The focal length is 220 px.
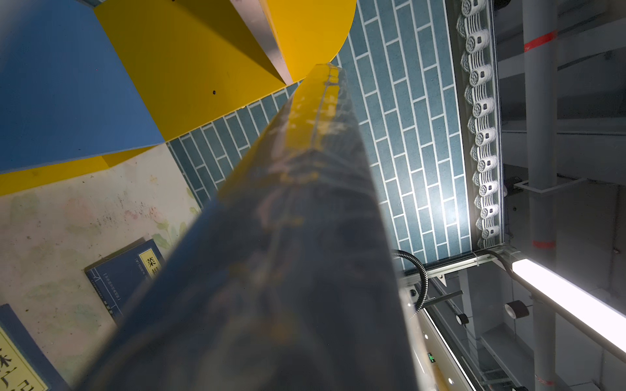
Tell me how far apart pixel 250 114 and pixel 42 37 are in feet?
1.414

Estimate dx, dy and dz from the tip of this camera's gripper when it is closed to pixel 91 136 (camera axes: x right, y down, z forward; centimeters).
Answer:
(-27.6, -14.6, 19.2)

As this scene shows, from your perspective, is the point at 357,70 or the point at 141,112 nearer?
the point at 141,112

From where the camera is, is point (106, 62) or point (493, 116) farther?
point (493, 116)

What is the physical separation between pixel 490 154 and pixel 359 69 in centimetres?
46.8

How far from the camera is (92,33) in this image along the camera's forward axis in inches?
13.16

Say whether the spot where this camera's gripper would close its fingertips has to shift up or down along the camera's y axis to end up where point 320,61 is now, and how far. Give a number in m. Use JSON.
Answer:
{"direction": "up", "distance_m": 0.285}

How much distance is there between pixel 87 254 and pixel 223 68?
36.9cm

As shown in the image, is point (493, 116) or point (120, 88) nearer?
point (120, 88)

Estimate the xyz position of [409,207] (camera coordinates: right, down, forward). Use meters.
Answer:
(0.356, -0.020, 0.740)

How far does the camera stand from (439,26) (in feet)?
1.867

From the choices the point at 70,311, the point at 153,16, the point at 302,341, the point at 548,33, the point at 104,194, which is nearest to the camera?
the point at 302,341

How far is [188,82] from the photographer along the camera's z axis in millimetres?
377

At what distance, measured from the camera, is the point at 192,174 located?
0.736 m

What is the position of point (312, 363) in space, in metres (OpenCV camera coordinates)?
(0.003, 0.046, 0.073)

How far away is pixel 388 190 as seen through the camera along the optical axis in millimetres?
723

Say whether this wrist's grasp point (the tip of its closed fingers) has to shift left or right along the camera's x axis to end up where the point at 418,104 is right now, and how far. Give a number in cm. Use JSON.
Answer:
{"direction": "right", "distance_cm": 32.7}

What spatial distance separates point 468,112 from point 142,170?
0.885 m

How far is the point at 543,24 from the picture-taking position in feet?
5.061

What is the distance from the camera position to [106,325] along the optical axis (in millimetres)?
365

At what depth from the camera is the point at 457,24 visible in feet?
1.856

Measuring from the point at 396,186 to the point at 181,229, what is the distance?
65.8 cm

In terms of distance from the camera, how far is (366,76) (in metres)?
0.614

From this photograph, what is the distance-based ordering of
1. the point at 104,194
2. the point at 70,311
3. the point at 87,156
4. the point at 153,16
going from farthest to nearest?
1. the point at 104,194
2. the point at 153,16
3. the point at 70,311
4. the point at 87,156

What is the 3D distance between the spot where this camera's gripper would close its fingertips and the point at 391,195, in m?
0.704

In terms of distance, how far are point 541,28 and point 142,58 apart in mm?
2467

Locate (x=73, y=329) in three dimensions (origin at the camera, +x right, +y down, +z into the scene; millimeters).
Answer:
(-340, 157, 321)
